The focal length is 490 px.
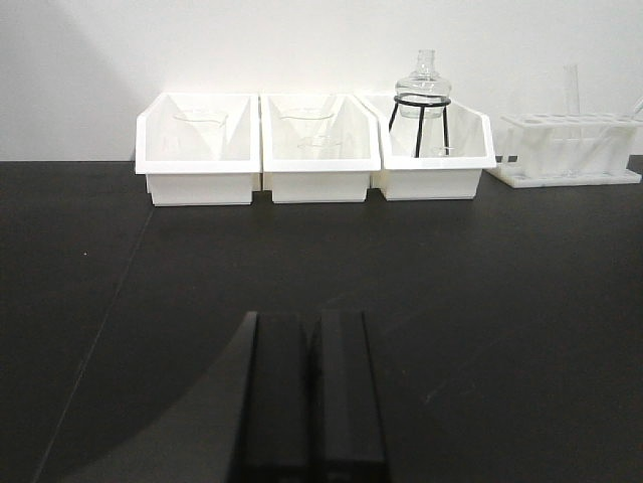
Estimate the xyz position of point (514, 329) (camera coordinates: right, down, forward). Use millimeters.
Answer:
(174, 94, 428)

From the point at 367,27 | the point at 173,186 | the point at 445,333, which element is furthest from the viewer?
the point at 367,27

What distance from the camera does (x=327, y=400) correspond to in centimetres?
8.2

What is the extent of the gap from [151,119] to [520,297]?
1.617 feet

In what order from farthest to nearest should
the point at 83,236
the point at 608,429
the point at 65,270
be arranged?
1. the point at 83,236
2. the point at 65,270
3. the point at 608,429

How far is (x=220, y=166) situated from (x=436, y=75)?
1.088 feet

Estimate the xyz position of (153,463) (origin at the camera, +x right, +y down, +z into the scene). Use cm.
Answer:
(-2.0, 3.1, 6.5)

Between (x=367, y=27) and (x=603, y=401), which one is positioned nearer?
(x=603, y=401)

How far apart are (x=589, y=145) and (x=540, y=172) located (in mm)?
86

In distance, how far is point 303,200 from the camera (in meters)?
0.678

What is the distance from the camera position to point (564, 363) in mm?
390

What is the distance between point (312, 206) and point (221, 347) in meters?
0.310

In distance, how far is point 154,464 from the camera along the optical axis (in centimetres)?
6.4

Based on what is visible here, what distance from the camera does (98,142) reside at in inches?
32.34

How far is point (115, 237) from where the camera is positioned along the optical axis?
56.9 centimetres

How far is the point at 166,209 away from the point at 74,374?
1.024 ft

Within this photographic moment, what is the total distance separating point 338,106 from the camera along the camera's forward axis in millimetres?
811

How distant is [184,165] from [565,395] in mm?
472

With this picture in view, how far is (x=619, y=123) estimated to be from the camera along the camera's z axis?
0.751 metres

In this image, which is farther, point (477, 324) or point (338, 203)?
point (338, 203)

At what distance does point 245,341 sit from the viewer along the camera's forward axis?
0.100 m

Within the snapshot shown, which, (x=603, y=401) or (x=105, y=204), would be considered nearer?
(x=603, y=401)

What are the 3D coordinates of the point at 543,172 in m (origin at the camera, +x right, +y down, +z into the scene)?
(0.362, -0.074, 0.780)
